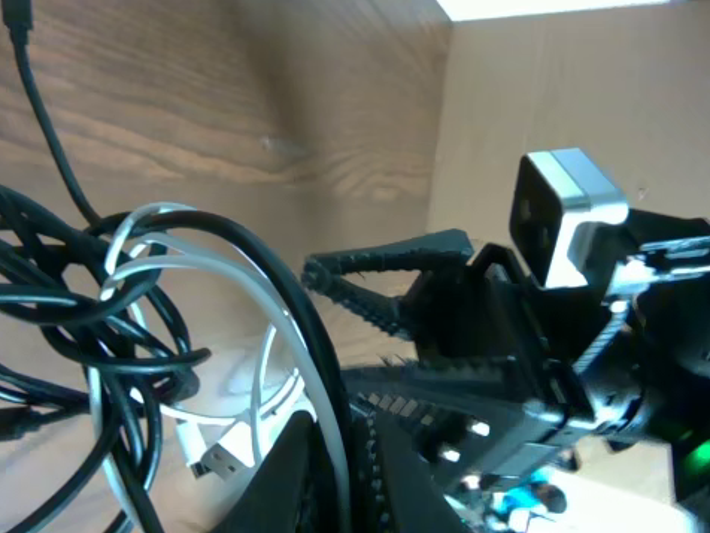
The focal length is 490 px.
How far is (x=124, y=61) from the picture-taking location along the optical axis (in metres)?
0.341

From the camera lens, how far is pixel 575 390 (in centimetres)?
18.2

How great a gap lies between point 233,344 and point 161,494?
0.153 meters

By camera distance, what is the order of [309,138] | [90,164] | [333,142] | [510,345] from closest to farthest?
[510,345]
[90,164]
[309,138]
[333,142]

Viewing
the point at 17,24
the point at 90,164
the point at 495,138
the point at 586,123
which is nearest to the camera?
the point at 17,24

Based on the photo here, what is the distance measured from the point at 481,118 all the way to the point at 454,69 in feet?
0.374

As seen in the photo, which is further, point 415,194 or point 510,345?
point 415,194

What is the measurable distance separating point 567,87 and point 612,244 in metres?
0.791

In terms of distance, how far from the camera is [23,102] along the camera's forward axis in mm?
285

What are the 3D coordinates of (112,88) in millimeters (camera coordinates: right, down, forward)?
(-171, -125, 336)

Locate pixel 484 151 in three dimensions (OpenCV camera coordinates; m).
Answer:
(0.243, -0.217, 0.922)

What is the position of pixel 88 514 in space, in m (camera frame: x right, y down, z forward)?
(-0.211, 0.196, 0.375)

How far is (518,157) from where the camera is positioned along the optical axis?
2.913 feet

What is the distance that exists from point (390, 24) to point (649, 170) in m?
0.474

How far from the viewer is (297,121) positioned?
539mm

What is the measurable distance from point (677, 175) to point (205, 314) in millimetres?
742

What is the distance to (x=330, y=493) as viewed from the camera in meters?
0.078

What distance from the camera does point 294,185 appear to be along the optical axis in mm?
553

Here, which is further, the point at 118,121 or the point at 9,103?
the point at 118,121

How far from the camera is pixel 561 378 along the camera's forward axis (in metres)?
0.186

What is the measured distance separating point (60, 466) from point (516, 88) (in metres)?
0.875

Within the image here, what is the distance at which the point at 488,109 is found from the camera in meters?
0.912

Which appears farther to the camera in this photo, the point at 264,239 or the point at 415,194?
the point at 415,194
